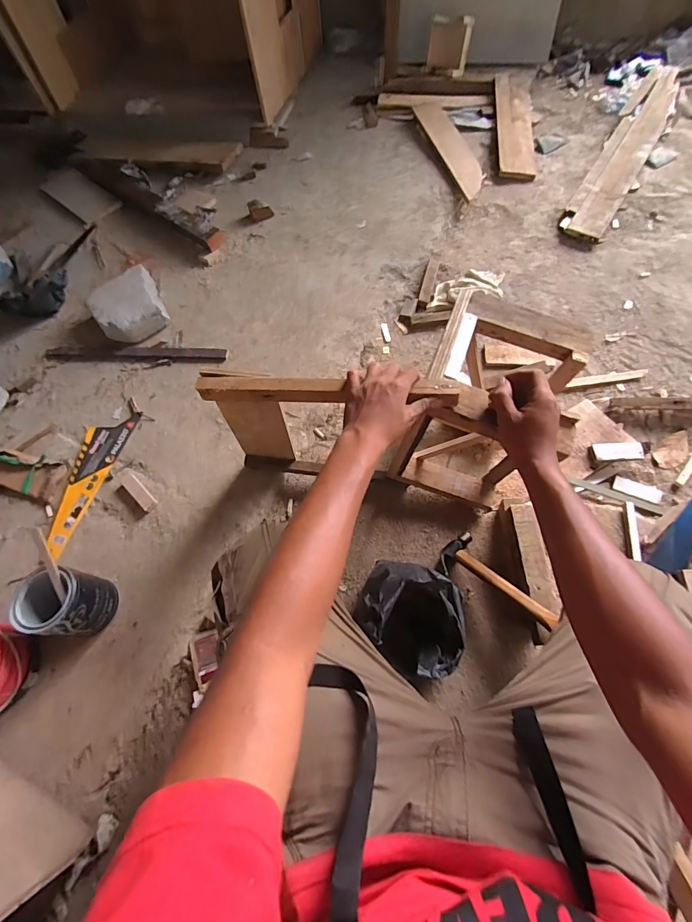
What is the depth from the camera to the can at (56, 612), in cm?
70.6
